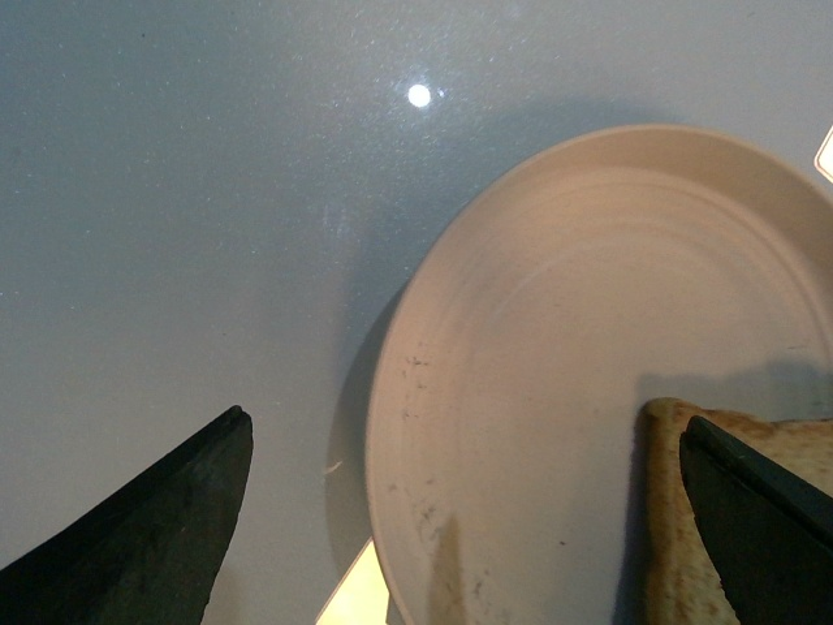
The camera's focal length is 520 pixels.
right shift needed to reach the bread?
yes
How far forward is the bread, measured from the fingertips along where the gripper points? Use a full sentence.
Along the gripper's pointing direction, the bread lies ahead of the fingertips by 2.5 cm.
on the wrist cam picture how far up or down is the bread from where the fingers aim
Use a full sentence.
In the end effector frame, the vertical misalignment between the approach axis and the bread is 9.7 cm down.
